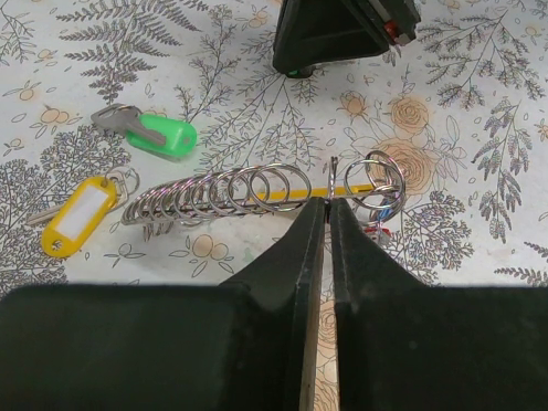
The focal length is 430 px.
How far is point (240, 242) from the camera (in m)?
0.24
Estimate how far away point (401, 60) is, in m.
0.31
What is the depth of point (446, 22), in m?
0.34
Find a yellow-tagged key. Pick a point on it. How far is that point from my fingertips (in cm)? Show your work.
Where the fingertips would meet: at (325, 205), depth ~ 14.9 cm
Yellow-tagged key: at (94, 198), depth ~ 23.7 cm
Ahead = object depth - fingertip depth = 23.7 - 14.9 = 8.8 cm
Right of the fingertips ~ -13.1 cm
Down from the fingertips ~ 0.7 cm
Distance = sqrt(ahead**2 + right**2 + down**2) = sqrt(8.8**2 + (-13.1)**2 + 0.7**2) = 15.8 cm
